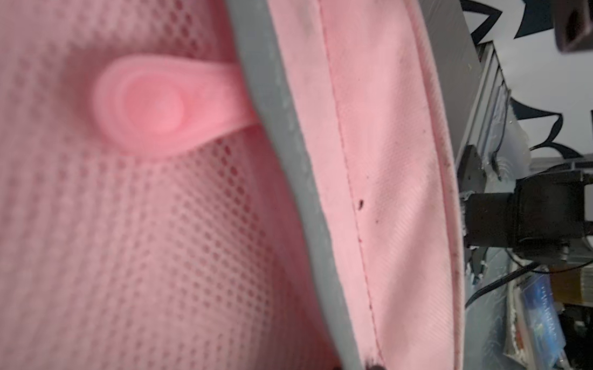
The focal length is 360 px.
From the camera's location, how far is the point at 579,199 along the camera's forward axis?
0.299 meters

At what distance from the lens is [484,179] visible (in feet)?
1.585

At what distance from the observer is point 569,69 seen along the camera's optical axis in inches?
20.83

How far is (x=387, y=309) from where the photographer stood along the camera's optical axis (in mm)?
109

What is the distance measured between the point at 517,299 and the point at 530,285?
2.69 inches

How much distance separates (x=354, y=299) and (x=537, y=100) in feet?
2.222

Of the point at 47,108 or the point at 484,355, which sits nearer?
the point at 47,108

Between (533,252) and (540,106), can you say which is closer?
(533,252)

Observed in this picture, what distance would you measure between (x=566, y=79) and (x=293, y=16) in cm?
67.1

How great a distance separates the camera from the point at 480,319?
18.42 inches

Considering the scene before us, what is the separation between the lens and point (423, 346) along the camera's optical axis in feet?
0.405

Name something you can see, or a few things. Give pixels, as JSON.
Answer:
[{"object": "grey reflective strip", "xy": [268, 71]}]

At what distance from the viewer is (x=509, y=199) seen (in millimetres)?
369

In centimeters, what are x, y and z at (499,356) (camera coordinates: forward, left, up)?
(51.0, -31.1, -24.6)

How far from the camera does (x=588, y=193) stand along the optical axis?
293 millimetres

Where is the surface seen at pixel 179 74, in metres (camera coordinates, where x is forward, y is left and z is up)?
(0.054, 0.016, 0.015)

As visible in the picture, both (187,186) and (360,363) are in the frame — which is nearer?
(187,186)

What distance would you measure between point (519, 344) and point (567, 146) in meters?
0.364
